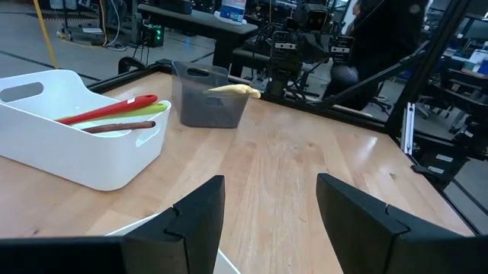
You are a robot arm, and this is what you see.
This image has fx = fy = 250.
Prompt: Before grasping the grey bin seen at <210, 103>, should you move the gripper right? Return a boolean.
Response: False

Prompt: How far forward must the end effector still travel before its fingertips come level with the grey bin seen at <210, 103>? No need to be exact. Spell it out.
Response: Three hundred sixty millimetres.

